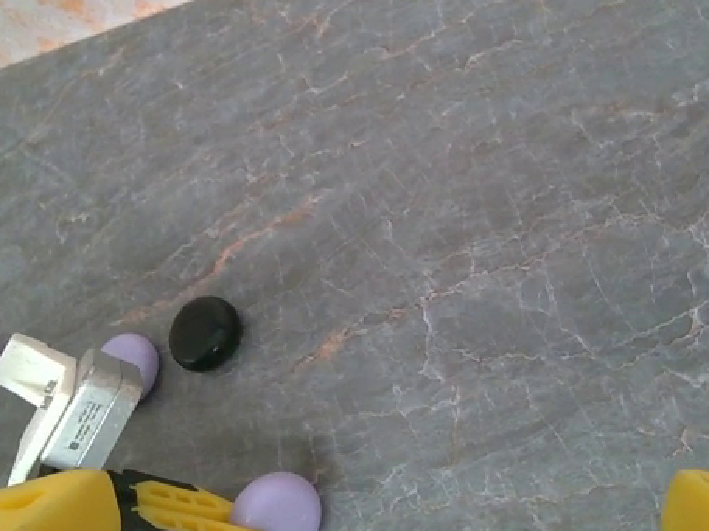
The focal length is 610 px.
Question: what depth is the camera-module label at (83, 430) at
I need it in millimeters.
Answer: 243

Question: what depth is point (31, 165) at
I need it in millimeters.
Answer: 584

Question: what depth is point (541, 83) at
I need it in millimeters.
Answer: 368

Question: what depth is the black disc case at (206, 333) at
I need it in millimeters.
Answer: 383

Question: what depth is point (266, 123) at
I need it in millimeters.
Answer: 463

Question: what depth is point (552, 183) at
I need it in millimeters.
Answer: 339

